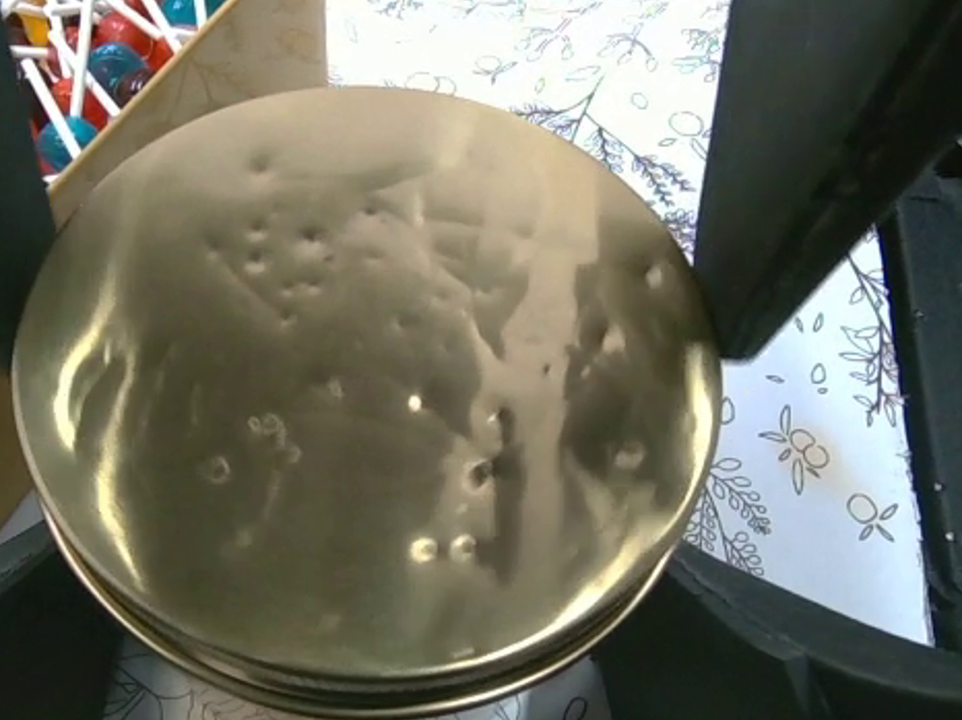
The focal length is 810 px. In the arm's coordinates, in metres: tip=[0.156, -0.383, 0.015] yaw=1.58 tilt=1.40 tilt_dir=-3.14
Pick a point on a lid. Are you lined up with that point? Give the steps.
Lid: pixel (368, 362)
Spot straight below the gripper: (356, 509)
Gap right in the image ≈ 0.001 m
Gap up in the image ≈ -0.010 m (as if seen from straight overhead; perspective puts the point's pixel above the landing spot)
Image right, in the arm's axes = (cos(yaw), sin(yaw)) = (cos(1.58), sin(1.58)) = (-0.009, 1.000)
Image up, in the arm's axes = (-sin(yaw), cos(yaw)) = (-1.000, -0.009)
Move = gap right · image right + gap up · image up = 0.001 · (-0.009, 1.000) + (-0.010) · (-1.000, -0.009) = (0.010, 0.001) m
Target = tip + move = (0.156, -0.383) + (0.010, 0.001) = (0.166, -0.382) m
Length of the move = √(0.010² + 0.001²) = 0.010 m
Lined up (within 0.02 m)? 0.010 < 0.02, so yes
